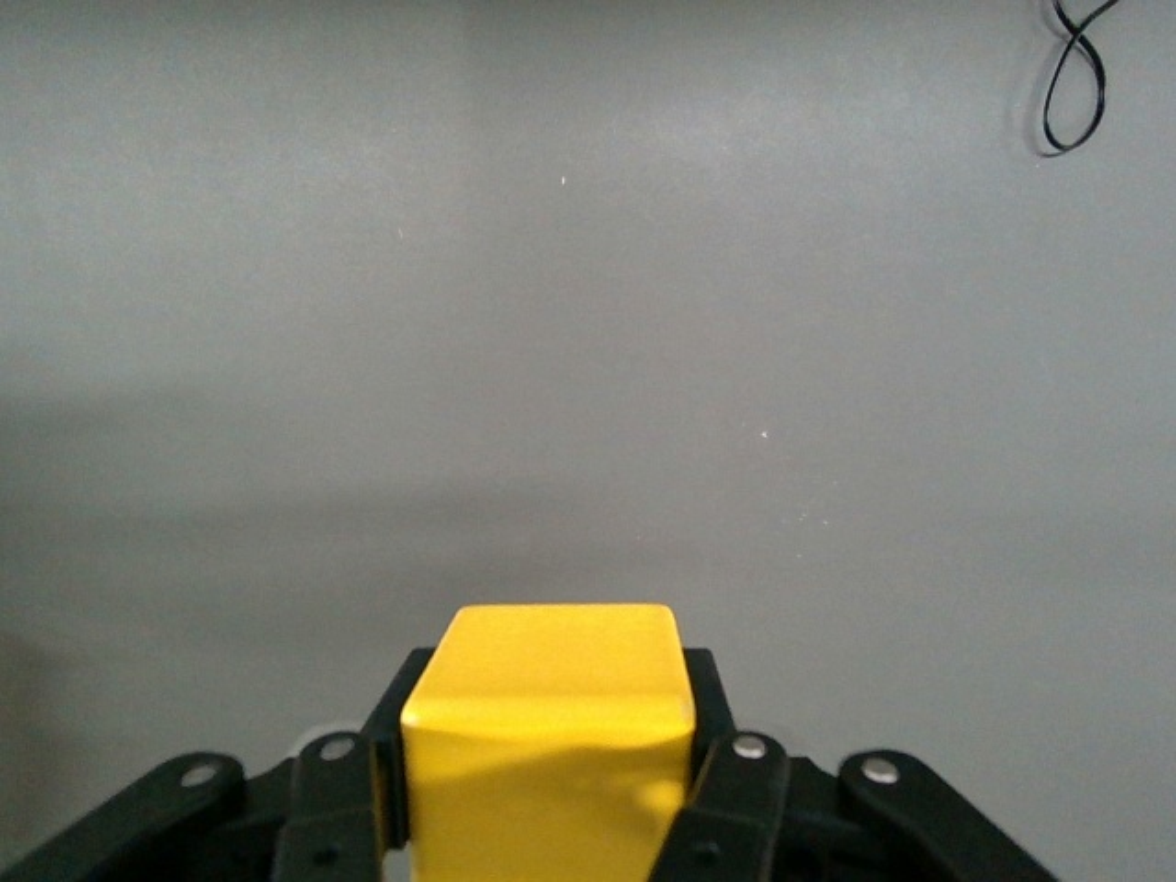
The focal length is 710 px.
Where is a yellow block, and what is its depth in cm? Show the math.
Position in the image: (548, 715)
Opposite edges: (405, 743), (689, 743)
Size in the image = 689 - 405 = 284 px
Actual size ≈ 4.8 cm
Depth = focal length × actual size / size in the image = 710 × 4.8 / 284 = 12.0 cm
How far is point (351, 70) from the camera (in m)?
0.481
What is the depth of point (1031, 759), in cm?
59.4
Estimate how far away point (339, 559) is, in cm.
56.7
